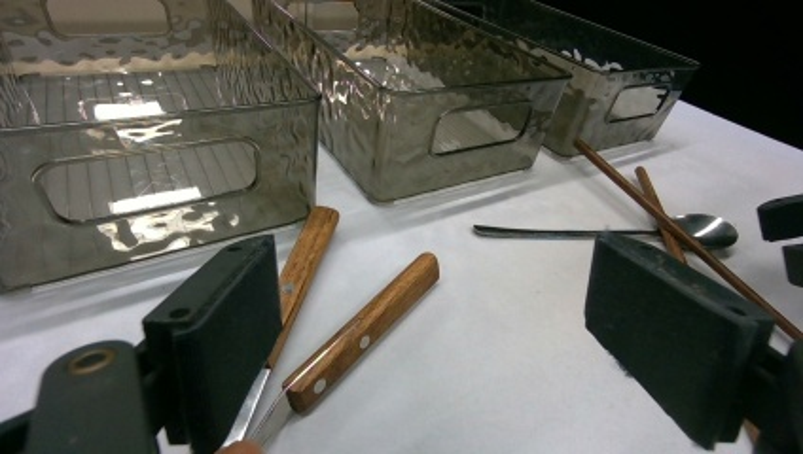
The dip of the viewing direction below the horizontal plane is 39 degrees.
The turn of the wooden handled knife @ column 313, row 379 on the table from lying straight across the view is 54 degrees.
